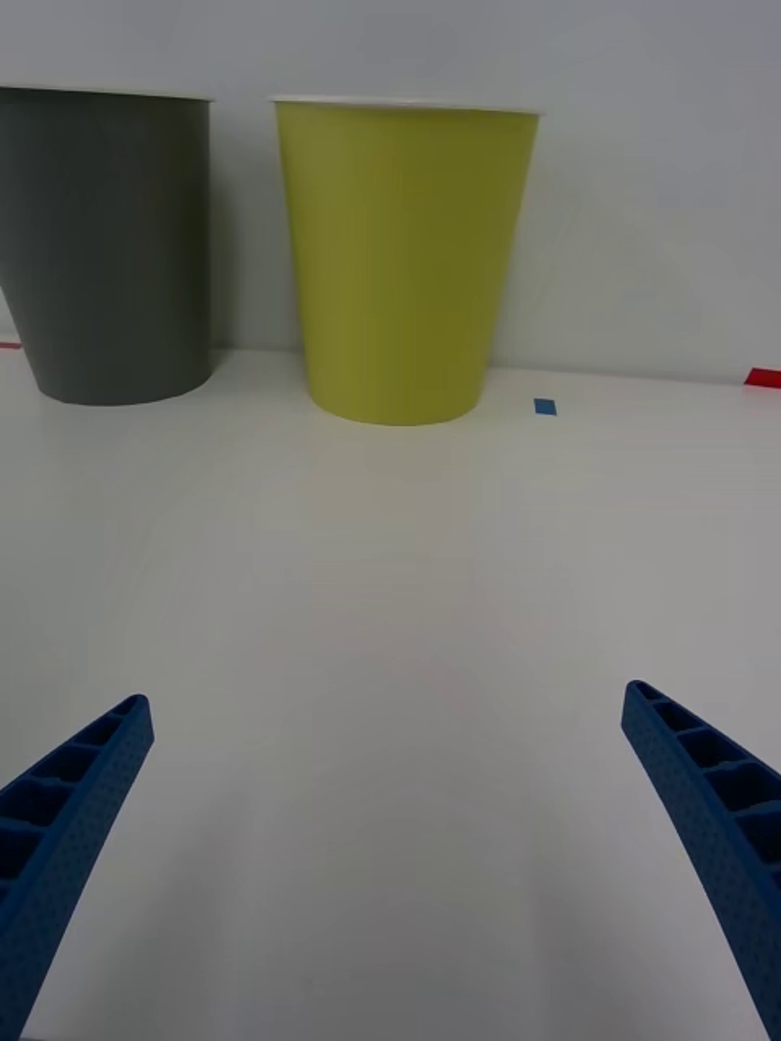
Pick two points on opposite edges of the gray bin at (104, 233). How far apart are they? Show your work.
True span ≈ 23.1 cm
Opposite edges: (104, 93), (104, 404)
Apparent span = 404 − 93 = 311 px
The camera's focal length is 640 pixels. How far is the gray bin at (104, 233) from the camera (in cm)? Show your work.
Distance from the camera = focal length × true span / apparent span = 640 × 23.1 / 311 = 47.5 cm
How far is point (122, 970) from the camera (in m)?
0.19
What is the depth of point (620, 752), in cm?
26.7
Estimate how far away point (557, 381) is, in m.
0.66
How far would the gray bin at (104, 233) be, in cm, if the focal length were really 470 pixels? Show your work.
Distance from the camera = focal length × true span / apparent span = 470 × 23.1 / 311 = 34.9 cm
